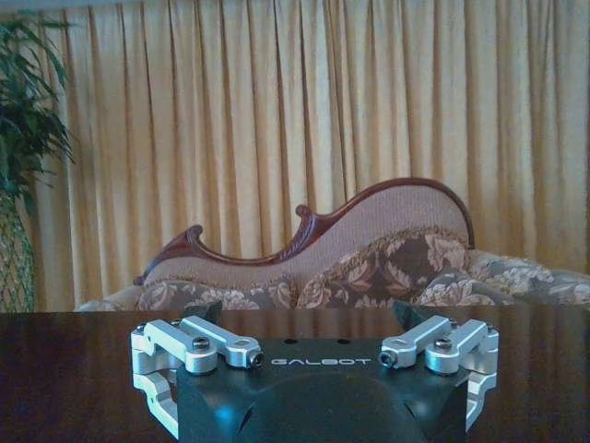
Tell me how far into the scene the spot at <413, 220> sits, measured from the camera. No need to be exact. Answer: about 1.7 m
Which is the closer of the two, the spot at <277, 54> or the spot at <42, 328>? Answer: the spot at <42, 328>
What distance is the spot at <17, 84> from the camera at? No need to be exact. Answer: about 1.8 m
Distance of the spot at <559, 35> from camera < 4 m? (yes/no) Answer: yes
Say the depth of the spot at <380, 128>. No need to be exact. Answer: about 2.3 m
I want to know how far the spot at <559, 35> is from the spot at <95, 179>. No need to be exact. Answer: about 3.1 m
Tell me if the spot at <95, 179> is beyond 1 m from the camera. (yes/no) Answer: yes
